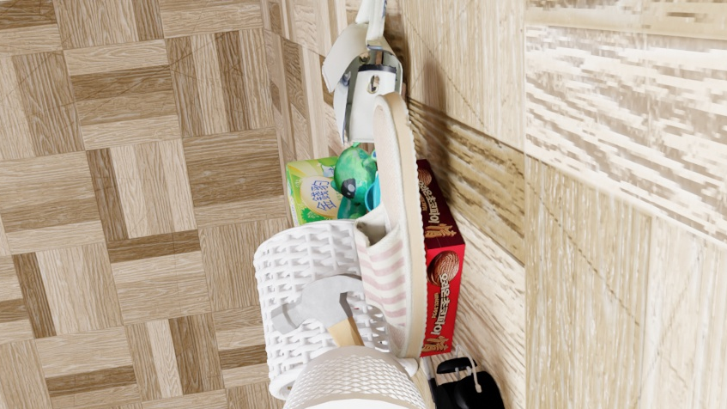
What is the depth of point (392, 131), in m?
0.908
